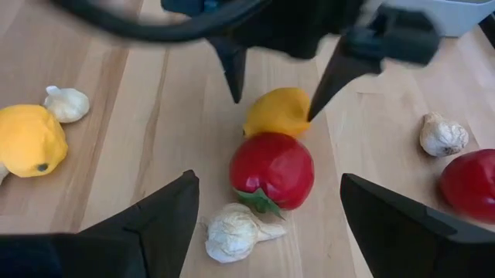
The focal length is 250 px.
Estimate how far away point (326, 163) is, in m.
0.263
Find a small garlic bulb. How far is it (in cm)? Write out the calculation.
Pixel: (66, 101)
Edge pixels: (64, 122), (68, 88)
Size in pixels = sqrt((68 - 64)^2 + (122 - 88)^2) = 34 px
Actual size: about 3.2 cm
Distance from the camera = focal length * actual size / size in pixels = 250 * 3.2 / 34 = 23.5 cm
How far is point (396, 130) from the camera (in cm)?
29.6
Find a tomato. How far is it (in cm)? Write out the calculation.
Pixel: (468, 174)
Edge pixels: (467, 154), (467, 215)
Size in pixels = 215 - 154 = 61 px
Actual size: about 5.7 cm
Distance from the camera = focal length * actual size / size in pixels = 250 * 5.7 / 61 = 23.4 cm
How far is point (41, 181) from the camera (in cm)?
21.9
